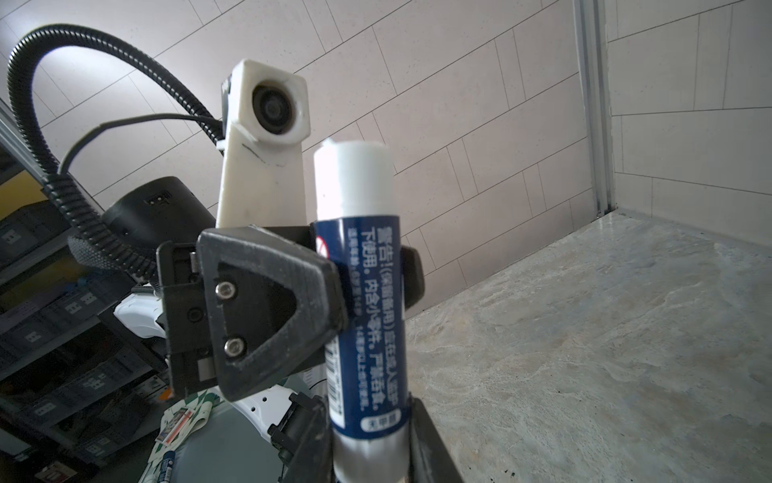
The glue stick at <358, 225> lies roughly 6cm from the fingertips.
